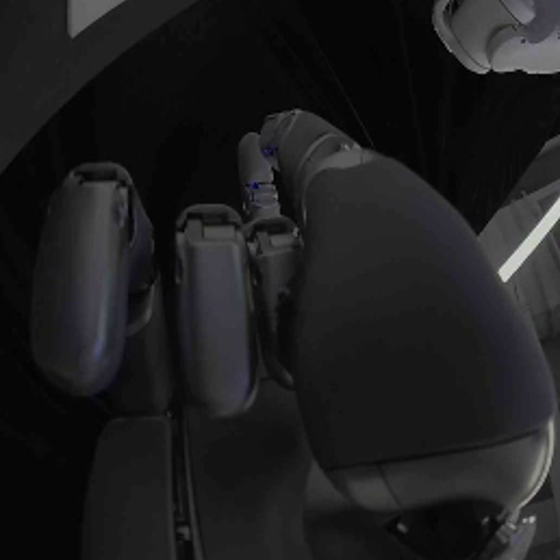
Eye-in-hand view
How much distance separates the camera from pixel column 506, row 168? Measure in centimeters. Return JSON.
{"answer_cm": 98.4}
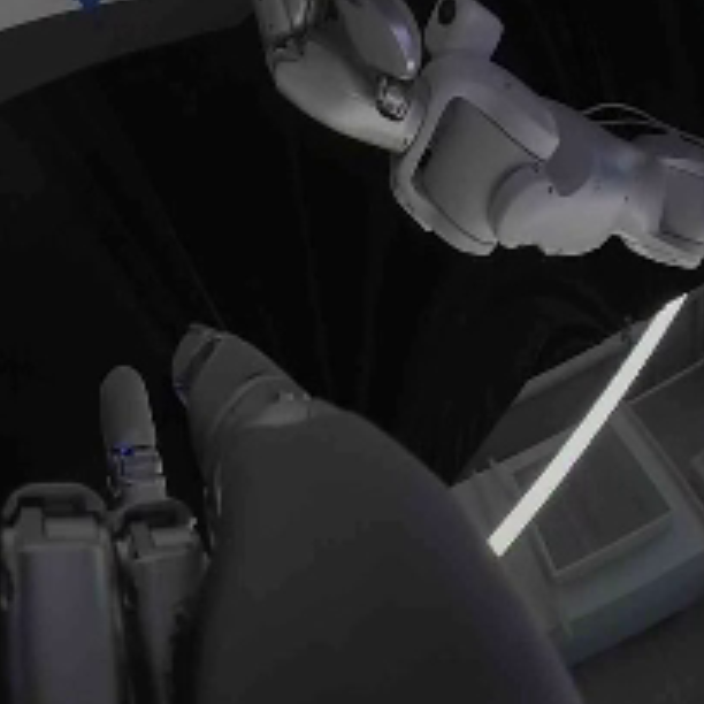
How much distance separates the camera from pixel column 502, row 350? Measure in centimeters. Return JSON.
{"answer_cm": 133.2}
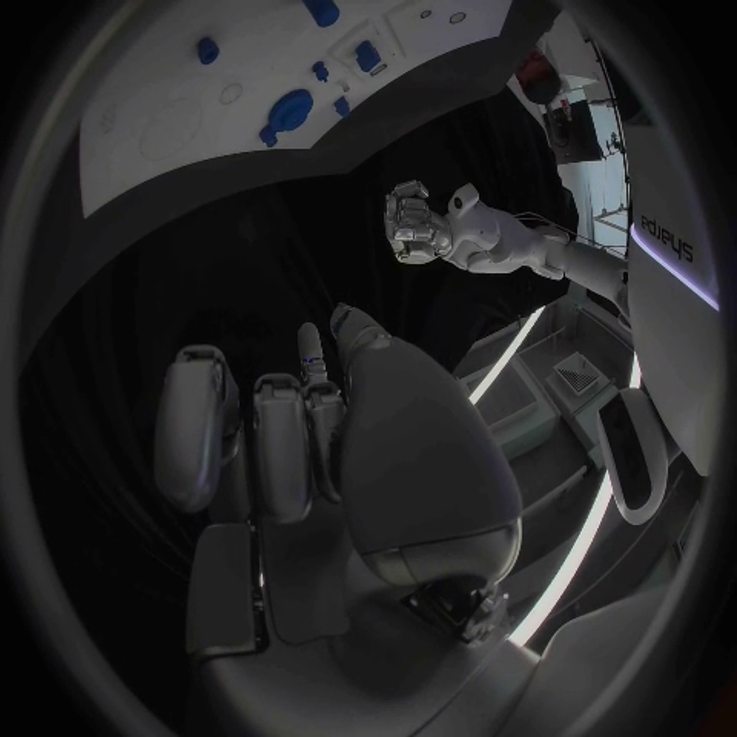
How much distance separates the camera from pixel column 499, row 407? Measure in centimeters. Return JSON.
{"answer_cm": 217.8}
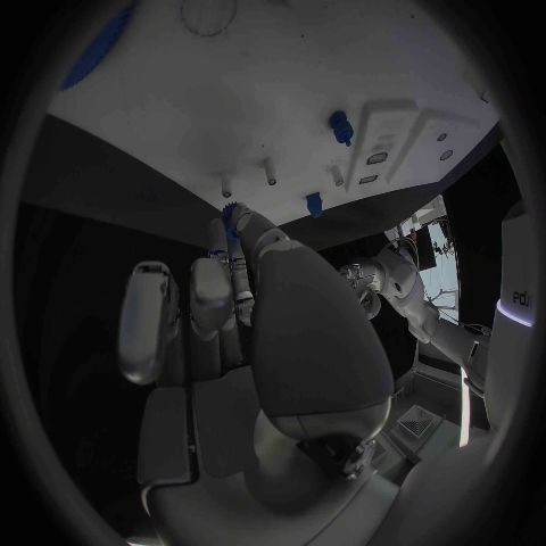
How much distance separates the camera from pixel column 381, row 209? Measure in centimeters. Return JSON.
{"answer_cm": 29.9}
